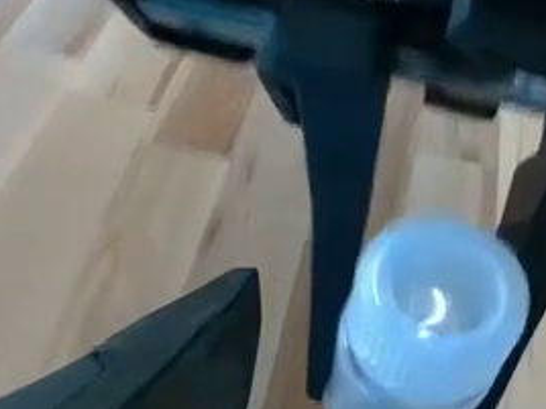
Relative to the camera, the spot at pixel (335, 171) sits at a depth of 14.0 cm.
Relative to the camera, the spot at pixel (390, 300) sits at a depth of 11.8 cm.
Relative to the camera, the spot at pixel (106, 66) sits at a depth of 36.7 cm.
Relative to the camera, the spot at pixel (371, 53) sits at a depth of 13.5 cm.
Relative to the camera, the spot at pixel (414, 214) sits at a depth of 31.5 cm.
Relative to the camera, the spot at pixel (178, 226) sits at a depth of 31.0 cm.
